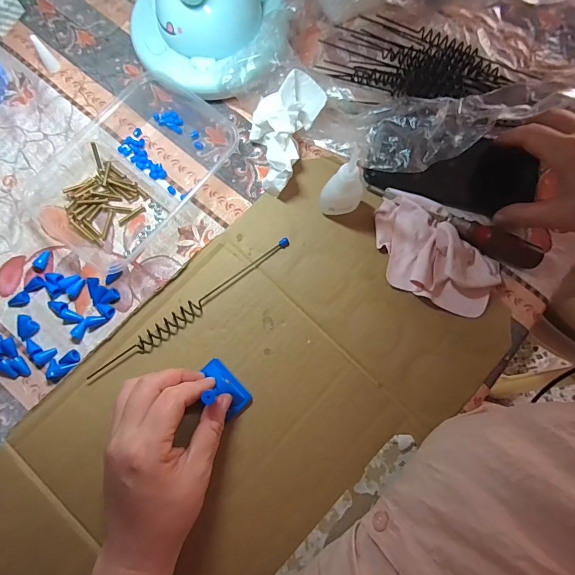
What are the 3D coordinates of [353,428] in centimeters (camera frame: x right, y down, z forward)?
(5.3, 11.3, 30.3)

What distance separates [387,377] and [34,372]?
29.0cm

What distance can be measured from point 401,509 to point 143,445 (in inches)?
6.61

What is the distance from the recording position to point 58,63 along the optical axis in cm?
37.7

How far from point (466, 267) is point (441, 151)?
103 millimetres

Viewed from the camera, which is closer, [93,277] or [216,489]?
[216,489]

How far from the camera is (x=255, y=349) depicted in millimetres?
314

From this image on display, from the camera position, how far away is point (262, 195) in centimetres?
34.6

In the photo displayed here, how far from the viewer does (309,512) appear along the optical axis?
0.293 m

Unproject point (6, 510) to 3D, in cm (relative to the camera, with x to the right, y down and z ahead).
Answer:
(-21.1, 16.7, 28.4)

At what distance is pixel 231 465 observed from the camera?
29.7 centimetres

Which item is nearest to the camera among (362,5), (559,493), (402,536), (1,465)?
(559,493)

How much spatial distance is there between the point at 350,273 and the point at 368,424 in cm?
12.5

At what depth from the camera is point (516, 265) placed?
1.087ft

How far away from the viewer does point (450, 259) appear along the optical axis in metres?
0.311

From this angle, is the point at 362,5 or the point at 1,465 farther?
the point at 362,5

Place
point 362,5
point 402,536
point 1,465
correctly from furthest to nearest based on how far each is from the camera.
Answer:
point 362,5, point 1,465, point 402,536

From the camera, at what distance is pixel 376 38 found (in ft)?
1.231

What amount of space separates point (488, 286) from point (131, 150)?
1.122ft

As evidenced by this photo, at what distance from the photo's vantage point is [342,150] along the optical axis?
33.9 cm

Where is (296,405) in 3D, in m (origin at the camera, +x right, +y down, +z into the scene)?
(0.007, 0.096, 0.308)

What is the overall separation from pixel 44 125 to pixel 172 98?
126 mm
